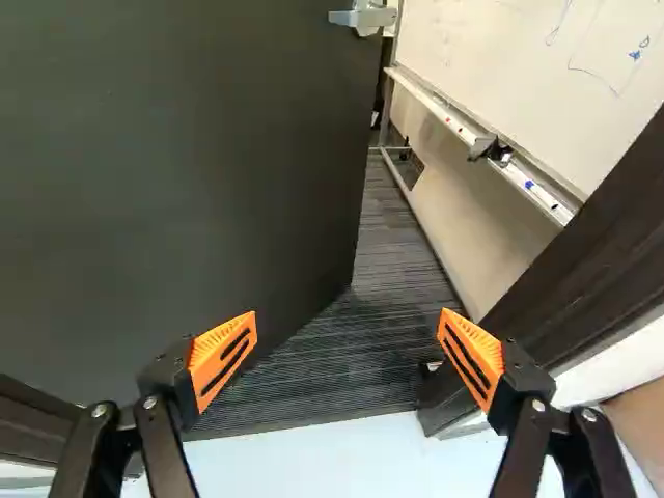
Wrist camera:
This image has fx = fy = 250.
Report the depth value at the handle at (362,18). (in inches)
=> 17.5 in
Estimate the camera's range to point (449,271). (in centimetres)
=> 123.7 cm
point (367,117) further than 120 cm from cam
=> No
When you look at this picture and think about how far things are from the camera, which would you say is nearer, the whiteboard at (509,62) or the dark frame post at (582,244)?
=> The dark frame post
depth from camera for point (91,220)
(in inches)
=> 14.5 in
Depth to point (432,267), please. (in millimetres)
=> 1326 mm
